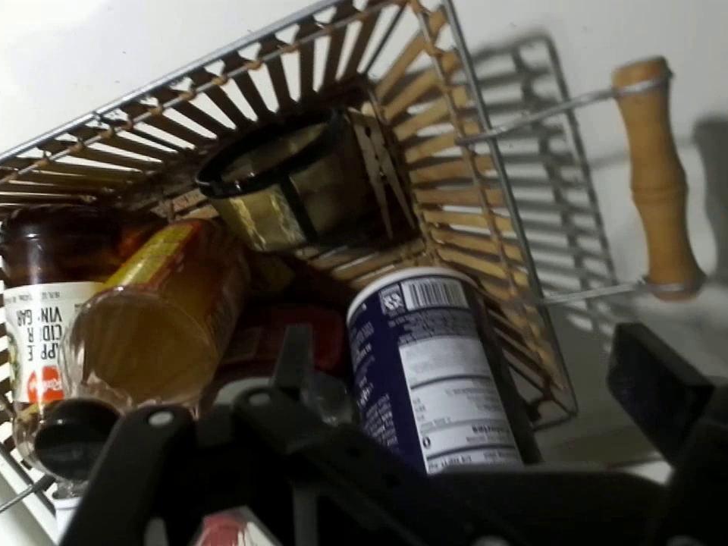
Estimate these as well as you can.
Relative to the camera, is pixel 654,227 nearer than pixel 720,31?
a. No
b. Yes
b. Yes
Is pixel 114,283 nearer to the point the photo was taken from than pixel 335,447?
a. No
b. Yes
a. No
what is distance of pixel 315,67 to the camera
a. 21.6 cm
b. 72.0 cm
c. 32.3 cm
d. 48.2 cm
c. 32.3 cm
